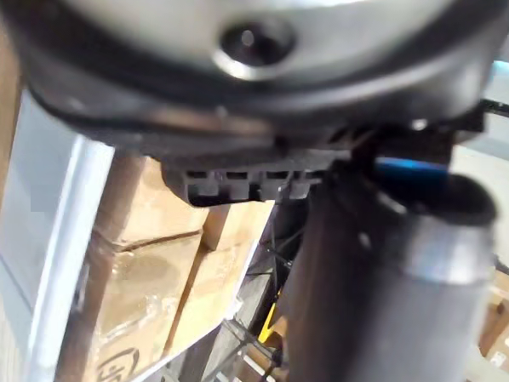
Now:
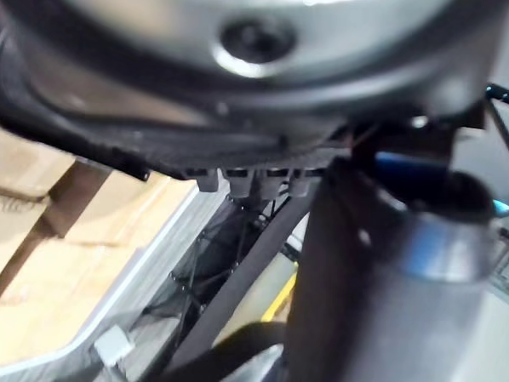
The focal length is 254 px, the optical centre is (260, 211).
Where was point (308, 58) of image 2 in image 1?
moved
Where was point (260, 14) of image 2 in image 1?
moved
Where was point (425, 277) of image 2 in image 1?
moved
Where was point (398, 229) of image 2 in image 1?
on the gripper
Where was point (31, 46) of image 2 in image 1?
on the gripper
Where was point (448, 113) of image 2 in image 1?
on the gripper
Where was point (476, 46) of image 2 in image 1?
on the gripper
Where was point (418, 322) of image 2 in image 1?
moved
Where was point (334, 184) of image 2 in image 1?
on the gripper
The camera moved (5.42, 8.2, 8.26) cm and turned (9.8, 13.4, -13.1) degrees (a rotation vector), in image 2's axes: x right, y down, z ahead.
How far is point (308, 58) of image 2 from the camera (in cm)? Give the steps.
In image 1: it moved, so can't triangulate
Depth by eye ≈ 4.5 cm
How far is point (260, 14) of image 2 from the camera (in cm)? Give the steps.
In image 1: it moved, so can't triangulate
Depth by eye ≈ 4.2 cm
